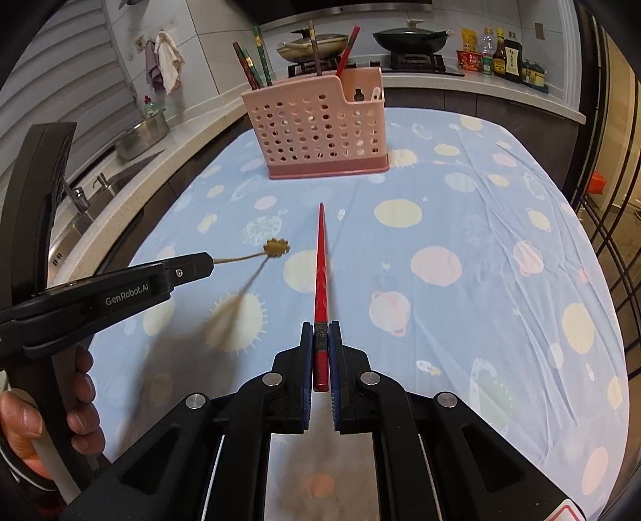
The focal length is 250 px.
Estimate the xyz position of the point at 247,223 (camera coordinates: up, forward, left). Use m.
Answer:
(0.058, 0.301, 0.094)

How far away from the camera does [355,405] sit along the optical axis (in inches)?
2.65

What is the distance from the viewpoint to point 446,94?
0.59 m

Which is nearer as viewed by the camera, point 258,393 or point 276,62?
point 258,393

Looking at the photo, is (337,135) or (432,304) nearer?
(432,304)

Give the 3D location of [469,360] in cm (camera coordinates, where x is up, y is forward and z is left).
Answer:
(-6.8, 15.3, -10.9)

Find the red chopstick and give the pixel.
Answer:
(321, 257)

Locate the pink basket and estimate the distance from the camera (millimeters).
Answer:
(317, 128), 287 millimeters

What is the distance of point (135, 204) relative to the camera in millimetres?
387

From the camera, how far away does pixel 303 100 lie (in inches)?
10.01

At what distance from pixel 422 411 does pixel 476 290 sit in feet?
0.53

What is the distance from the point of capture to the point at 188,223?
0.34 meters

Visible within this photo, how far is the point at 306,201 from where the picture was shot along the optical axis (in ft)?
1.01

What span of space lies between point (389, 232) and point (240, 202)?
0.711 ft

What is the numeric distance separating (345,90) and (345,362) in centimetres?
34.6

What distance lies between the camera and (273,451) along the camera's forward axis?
0.457ft

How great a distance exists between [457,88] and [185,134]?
866mm

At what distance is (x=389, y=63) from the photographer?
2.872ft
